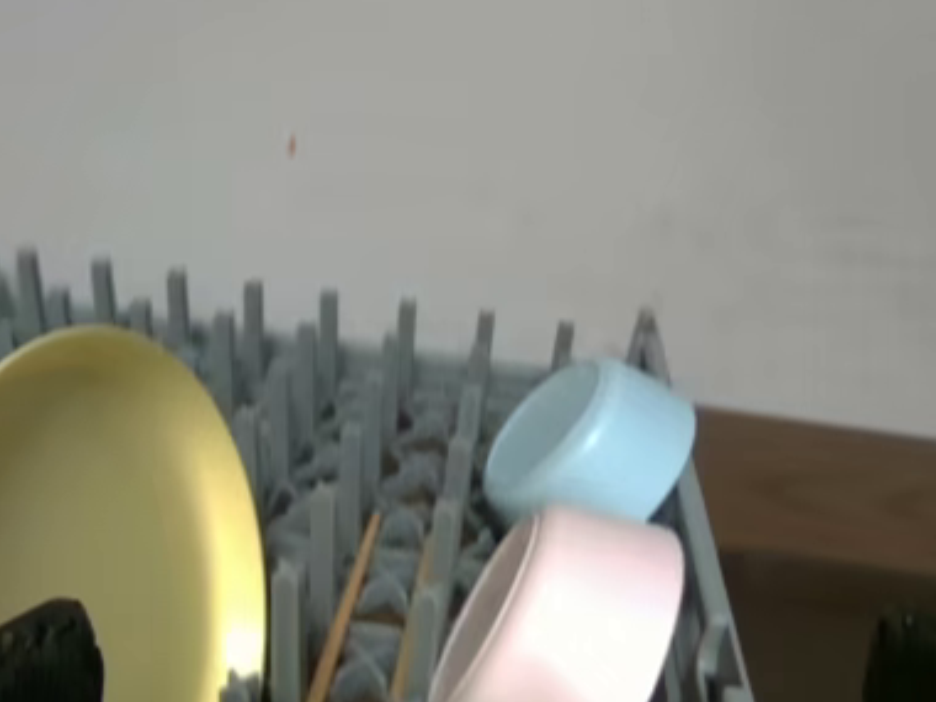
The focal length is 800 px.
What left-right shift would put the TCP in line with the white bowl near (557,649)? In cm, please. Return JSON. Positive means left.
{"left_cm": -2.6}
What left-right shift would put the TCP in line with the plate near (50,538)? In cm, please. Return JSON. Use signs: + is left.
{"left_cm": 12.9}
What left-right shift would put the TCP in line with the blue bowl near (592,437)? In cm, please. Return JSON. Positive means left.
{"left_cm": -5.4}
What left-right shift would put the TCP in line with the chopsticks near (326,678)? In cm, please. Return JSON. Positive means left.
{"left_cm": 6.4}
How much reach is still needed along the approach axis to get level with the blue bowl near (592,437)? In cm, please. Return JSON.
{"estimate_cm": 24.5}
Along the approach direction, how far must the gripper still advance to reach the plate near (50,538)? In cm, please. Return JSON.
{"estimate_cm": 12.5}
